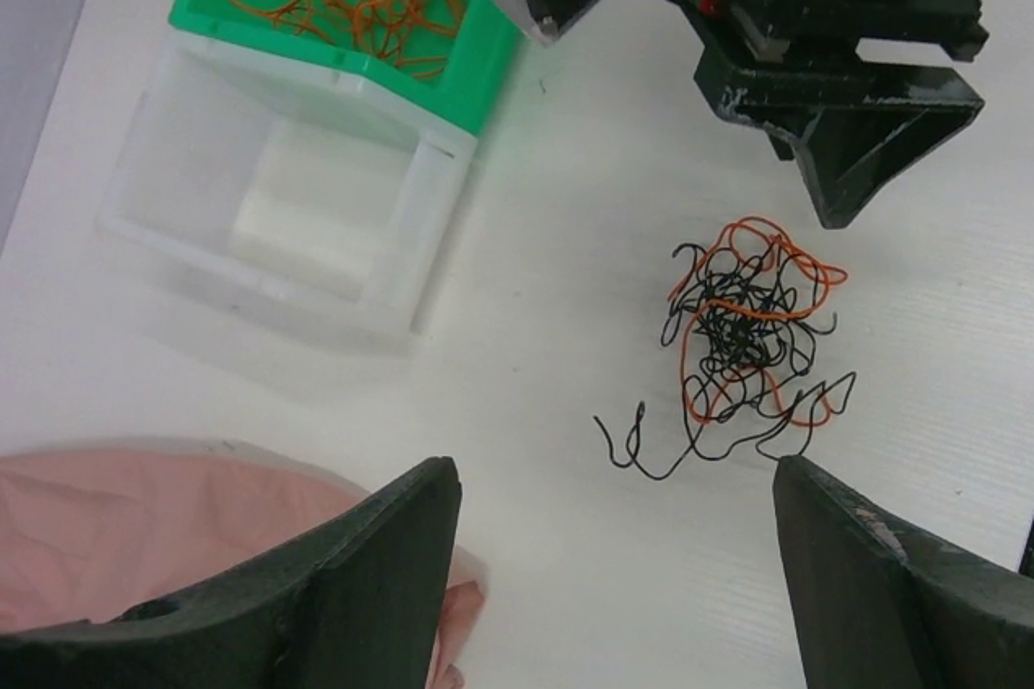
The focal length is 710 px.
As a diptych made by cutting this image in two, which panel omits the part of the pink cloth seen at [67, 533], left or right?
Answer:
right
Which side, left or right, should the arm veer to deliberately nudge the translucent white plastic bin seen at [289, 178]?
Answer:
left
